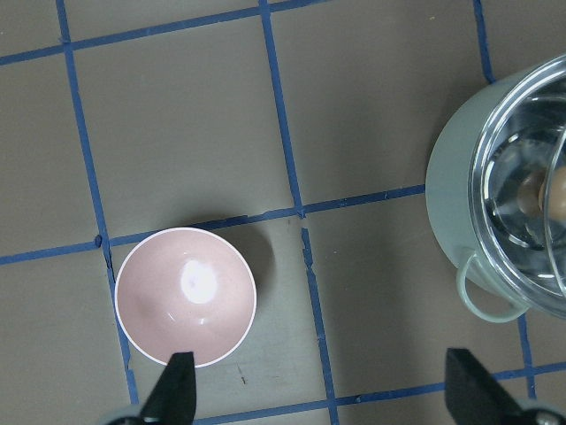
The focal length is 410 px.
Along the line the hand is pointing, how far ahead of the fingertips does the lid lie? Roughly is fine.
Answer:
about 0.27 m
right of the claw: the lid? Write 1 for yes and 0 for no.
Answer:
1
How far should the fingers shift up or down, in the wrist frame, to be in line with the lid? Roughly is fine.
Answer:
up 0.07 m
